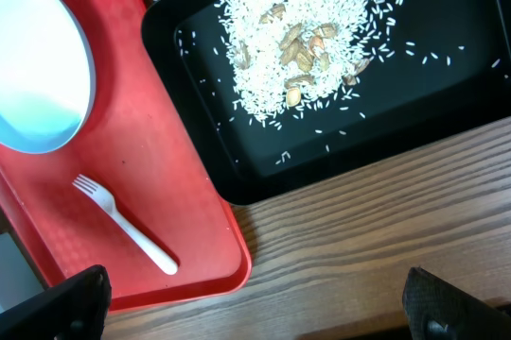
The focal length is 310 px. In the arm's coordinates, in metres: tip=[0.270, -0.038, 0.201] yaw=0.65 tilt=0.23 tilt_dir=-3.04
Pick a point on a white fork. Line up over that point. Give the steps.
White fork: at (94, 190)
Spot straight below the gripper: (300, 140)
Error right in the picture ≈ -0.235 m
Error up in the picture ≈ -0.071 m
Picture right, in the arm's axes = (cos(yaw), sin(yaw)) = (cos(0.65), sin(0.65)) = (0.796, 0.605)
Picture up, in the arm's axes = (-sin(yaw), cos(yaw)) = (-0.605, 0.796)
Move = error right × picture right + error up × picture up = -0.235 × (0.796, 0.605) + (-0.071) × (-0.605, 0.796) = (-0.144, -0.199) m
Goal = tip + move = (0.270, -0.038) + (-0.144, -0.199) = (0.126, -0.237) m
Distance to move = √((-0.144)² + (-0.199)²) = 0.246 m
Lined up to begin with (within 0.02 m)? 0.246 ≥ 0.02, so no
